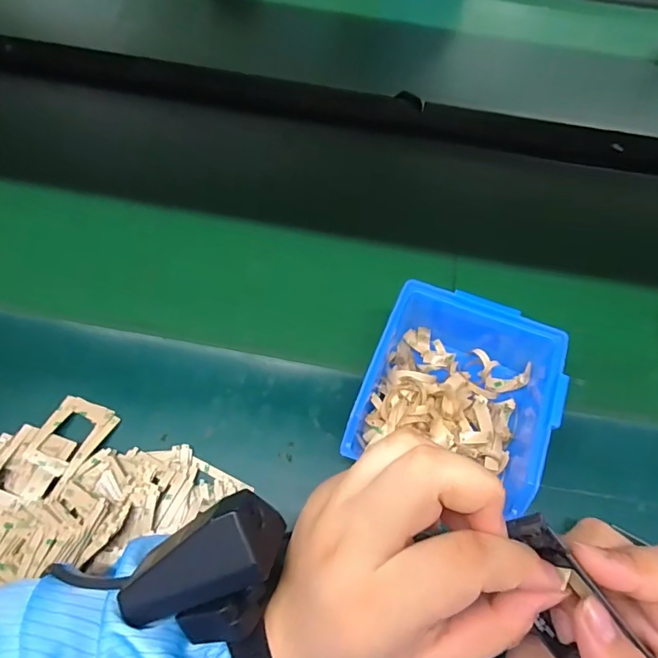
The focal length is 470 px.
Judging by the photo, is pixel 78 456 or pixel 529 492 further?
pixel 78 456

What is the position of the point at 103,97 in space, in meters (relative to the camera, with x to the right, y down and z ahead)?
(-0.298, -0.308, 0.665)

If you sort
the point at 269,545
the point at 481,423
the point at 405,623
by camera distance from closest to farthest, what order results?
1. the point at 405,623
2. the point at 269,545
3. the point at 481,423

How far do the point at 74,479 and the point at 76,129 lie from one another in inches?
21.07

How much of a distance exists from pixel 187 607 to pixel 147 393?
20.4 cm

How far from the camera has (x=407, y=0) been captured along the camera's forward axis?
0.697 metres

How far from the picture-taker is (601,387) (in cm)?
41.6

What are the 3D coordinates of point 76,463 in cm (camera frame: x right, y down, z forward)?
(-17.3, 9.4, 33.6)

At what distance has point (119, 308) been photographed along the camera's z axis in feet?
2.662

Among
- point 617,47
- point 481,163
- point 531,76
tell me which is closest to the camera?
point 617,47

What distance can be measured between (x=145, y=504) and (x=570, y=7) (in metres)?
0.793

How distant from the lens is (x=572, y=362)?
1.469 ft

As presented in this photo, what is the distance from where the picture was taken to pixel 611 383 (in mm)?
413

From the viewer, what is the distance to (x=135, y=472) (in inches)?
13.13

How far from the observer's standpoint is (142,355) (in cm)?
38.2

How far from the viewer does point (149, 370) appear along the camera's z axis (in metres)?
0.378

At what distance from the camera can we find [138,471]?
334 millimetres

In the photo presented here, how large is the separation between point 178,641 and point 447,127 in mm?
790

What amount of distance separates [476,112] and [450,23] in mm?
136

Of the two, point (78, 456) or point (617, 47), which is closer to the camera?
point (78, 456)

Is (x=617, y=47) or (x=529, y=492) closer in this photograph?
(x=529, y=492)

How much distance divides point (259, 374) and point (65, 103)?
20.52 inches

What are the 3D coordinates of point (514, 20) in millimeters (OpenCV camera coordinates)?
(271, -446, 679)
